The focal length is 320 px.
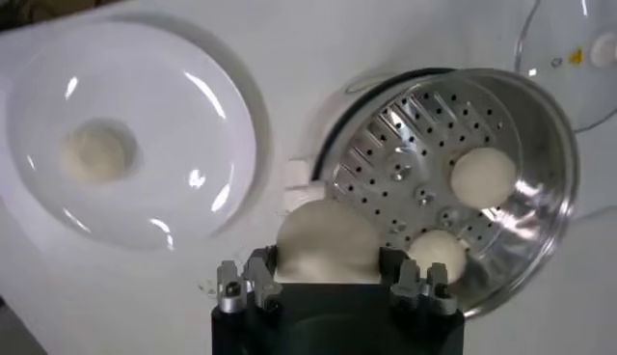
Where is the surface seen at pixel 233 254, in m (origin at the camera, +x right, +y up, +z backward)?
(-0.134, -0.128, -0.538)

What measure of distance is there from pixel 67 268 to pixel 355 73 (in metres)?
0.542

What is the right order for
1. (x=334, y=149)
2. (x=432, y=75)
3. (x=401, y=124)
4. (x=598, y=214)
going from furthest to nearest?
(x=598, y=214) > (x=401, y=124) > (x=334, y=149) > (x=432, y=75)

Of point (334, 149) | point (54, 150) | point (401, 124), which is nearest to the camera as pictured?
point (334, 149)

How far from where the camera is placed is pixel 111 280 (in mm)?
510

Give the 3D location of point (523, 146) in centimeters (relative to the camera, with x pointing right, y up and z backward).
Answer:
(27.0, 4.2, -39.9)

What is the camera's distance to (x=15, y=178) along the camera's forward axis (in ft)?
1.432

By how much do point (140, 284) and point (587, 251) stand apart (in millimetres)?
819

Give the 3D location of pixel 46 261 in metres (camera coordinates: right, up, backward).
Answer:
(-0.407, -0.127, -0.480)

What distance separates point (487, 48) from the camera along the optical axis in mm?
520

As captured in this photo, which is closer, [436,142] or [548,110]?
[548,110]

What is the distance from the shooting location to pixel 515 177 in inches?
14.73

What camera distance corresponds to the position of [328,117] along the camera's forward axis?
500 mm

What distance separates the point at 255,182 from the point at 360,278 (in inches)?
12.70

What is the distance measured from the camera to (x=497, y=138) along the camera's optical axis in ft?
1.308

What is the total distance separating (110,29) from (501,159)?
50.3 centimetres

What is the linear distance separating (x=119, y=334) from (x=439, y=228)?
0.557 meters

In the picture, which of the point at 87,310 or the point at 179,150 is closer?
the point at 179,150

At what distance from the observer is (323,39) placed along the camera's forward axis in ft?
1.524

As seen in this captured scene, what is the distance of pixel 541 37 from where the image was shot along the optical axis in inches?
20.73

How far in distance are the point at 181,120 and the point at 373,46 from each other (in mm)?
307

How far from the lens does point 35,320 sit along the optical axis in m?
0.504

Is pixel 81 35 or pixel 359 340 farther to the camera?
pixel 81 35
